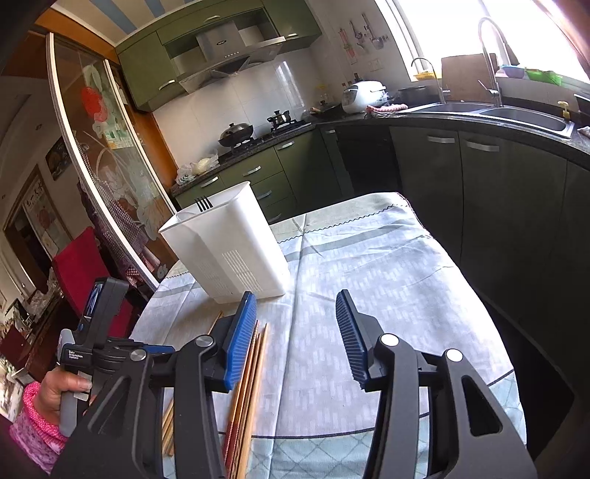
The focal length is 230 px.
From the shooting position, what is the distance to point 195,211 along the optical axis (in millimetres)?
318

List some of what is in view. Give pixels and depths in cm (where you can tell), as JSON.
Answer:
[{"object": "red chair", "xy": [85, 265]}, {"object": "dark chopsticks", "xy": [254, 369], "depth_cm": 22.9}, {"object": "sink", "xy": [516, 111]}, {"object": "holder", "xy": [229, 251], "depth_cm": 27.7}, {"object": "glass sliding door", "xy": [111, 166]}, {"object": "wok", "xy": [236, 133], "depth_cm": 164.2}]

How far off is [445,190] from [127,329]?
5.548 ft

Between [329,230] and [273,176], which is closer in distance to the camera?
[329,230]

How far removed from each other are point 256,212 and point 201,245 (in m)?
0.084

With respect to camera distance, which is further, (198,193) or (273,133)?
(273,133)

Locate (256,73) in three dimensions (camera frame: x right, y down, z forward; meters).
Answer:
(-0.359, -1.665, 1.744)

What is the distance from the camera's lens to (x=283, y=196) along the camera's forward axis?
5.986 ft

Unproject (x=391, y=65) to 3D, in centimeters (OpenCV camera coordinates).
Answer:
(68.7, -125.0, 111.6)

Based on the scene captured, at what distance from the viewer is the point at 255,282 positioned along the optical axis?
0.307 meters

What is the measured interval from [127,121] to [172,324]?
160.3 centimetres

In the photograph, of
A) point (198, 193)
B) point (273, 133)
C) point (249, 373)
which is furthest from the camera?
point (273, 133)

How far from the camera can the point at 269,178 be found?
172.8 cm

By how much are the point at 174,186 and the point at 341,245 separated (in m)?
1.750

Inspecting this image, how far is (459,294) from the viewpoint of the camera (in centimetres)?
19.9

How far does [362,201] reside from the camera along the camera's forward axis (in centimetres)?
45.3

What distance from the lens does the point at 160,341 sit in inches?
12.93

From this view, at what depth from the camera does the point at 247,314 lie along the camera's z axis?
10.5 cm
